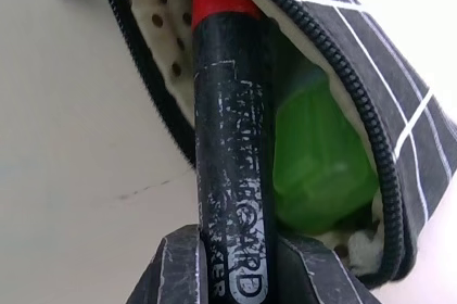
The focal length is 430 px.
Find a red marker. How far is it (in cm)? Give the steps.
Location: (235, 195)
Edge pixels: (199, 192), (271, 188)
Span in pixels = √((271 − 199)² + (192 − 188)²) = 72 px
True span ≈ 1.6 cm
Depth = focal length × true span / span in pixels = 430 × 1.6 / 72 = 9.6 cm
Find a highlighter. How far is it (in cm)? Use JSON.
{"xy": [322, 157], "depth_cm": 10.5}
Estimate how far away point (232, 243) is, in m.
0.087
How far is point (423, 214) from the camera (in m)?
0.115
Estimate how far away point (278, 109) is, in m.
0.101
